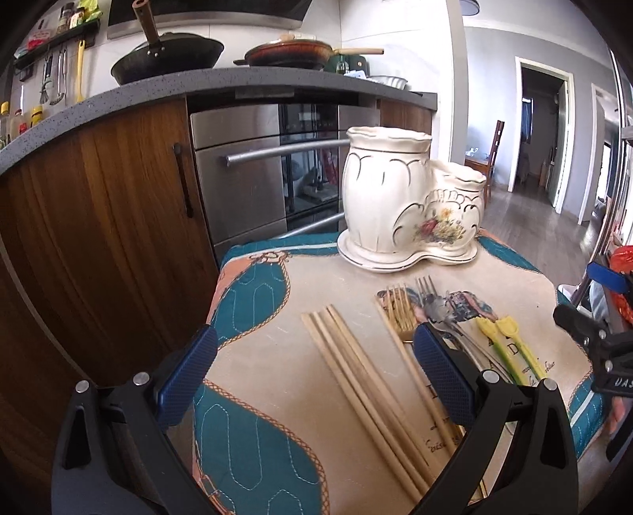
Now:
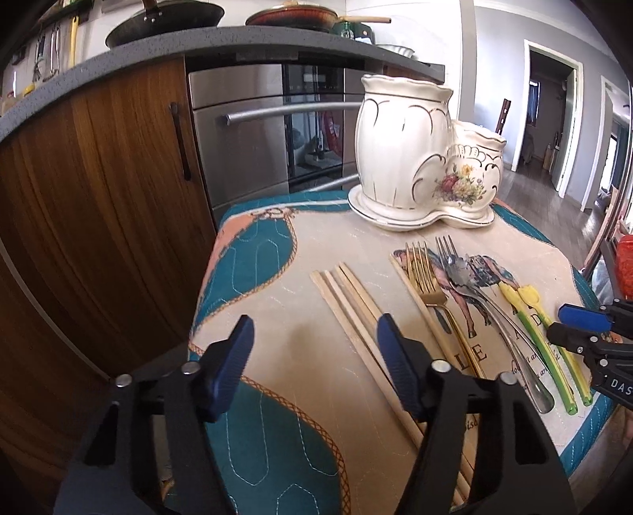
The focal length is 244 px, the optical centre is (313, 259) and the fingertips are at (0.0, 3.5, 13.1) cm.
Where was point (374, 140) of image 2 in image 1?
[358, 193]
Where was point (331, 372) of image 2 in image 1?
[316, 400]
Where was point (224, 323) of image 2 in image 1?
[224, 357]
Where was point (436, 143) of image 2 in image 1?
[414, 193]
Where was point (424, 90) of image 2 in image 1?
[403, 143]
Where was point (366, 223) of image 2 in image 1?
[353, 266]
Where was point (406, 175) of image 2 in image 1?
[386, 224]
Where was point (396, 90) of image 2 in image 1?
[377, 146]
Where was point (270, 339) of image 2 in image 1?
[265, 372]
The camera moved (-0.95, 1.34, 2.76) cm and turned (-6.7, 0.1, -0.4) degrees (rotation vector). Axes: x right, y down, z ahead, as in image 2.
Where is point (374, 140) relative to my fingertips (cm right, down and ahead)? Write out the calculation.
In image 1: (358, 193)
Lens distortion: too large to triangulate
Depth by eye ≈ 18.3 cm
Right of the camera ≈ 5.1 cm
Down from the camera ≈ -10.0 cm
From the fingertips = (right, down, depth) - fingertips = (5.1, -10.0, 18.3) - (0.0, 3.5, 13.1) = (5.1, -13.5, 5.2) cm
Is that point where the fingertips would close? no
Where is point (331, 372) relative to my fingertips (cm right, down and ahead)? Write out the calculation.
In image 1: (316, 400)
Lens distortion: too large to triangulate
Depth by eye ≈ 13.3 cm
Right of the camera ≈ 1.1 cm
Down from the camera ≈ 6.7 cm
From the fingertips = (right, down, depth) - fingertips = (1.1, 6.7, 13.3) - (0.0, 3.5, 13.1) = (1.1, 3.2, 0.2) cm
Is that point where the fingertips would close? no
